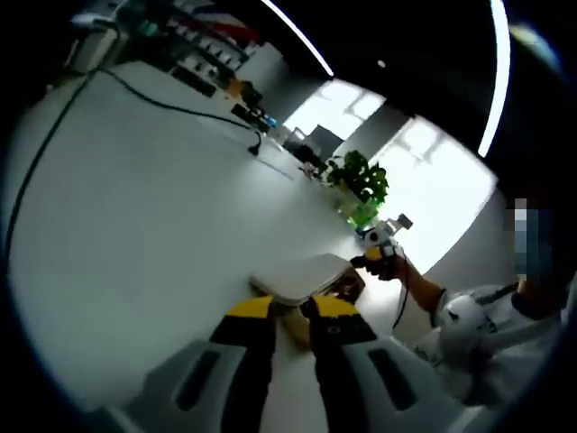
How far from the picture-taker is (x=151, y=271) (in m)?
0.096

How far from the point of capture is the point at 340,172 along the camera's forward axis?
3.483 ft

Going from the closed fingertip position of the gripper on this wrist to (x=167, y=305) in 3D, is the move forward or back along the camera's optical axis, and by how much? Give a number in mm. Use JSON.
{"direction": "back", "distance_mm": 35}

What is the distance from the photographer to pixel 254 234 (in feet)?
0.764

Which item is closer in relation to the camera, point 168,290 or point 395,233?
point 168,290

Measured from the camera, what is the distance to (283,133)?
3.956 m

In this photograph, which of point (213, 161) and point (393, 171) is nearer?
point (213, 161)

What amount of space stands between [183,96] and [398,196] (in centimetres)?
268.5

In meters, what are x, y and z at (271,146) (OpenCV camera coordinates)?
(-0.118, -0.359, 0.947)

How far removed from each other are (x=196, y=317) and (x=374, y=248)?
1.120 ft

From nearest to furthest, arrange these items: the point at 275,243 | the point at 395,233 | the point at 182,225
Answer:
the point at 182,225 → the point at 275,243 → the point at 395,233

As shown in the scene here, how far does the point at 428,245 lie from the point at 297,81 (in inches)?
188.33

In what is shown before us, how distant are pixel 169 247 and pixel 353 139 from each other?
3.306 metres

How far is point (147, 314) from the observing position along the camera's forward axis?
7.3 cm

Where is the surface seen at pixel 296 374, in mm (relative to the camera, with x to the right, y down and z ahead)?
(2, 130, 112)

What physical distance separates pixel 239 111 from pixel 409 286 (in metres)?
3.086

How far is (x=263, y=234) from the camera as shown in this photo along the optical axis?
0.825 ft

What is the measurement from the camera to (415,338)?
1705mm

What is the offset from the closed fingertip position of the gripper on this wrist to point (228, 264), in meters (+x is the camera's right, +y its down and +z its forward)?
(-0.058, -0.005, 0.038)

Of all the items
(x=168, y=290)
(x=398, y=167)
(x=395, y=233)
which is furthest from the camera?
(x=398, y=167)

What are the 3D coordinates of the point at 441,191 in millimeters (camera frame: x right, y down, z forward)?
(2035, -318, 2013)

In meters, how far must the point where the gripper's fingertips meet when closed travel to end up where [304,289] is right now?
0.048

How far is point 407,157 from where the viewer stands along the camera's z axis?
2.382 m

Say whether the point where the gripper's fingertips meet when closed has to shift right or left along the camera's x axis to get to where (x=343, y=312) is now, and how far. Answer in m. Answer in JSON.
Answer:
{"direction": "right", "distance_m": 0.029}

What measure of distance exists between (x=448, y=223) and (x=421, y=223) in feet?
1.356

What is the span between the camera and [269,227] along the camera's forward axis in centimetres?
27.7

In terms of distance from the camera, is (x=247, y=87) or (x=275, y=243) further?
(x=247, y=87)
